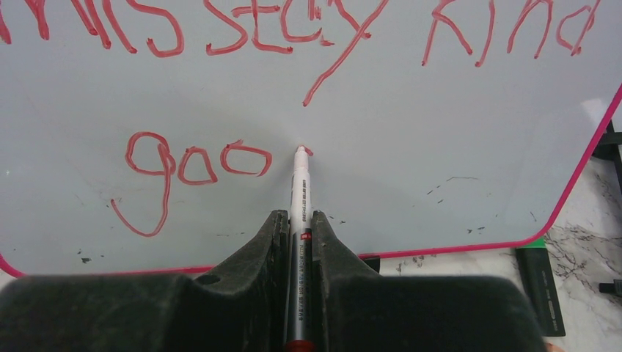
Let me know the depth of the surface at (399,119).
around 7.7 inches
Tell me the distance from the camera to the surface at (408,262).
around 11.1 inches
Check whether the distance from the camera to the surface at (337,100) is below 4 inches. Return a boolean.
false
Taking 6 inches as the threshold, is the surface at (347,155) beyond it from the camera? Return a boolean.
true
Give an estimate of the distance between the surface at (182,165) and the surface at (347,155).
around 4.0 inches
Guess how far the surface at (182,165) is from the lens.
around 7.6 inches
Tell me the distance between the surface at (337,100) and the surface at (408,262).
around 6.7 inches
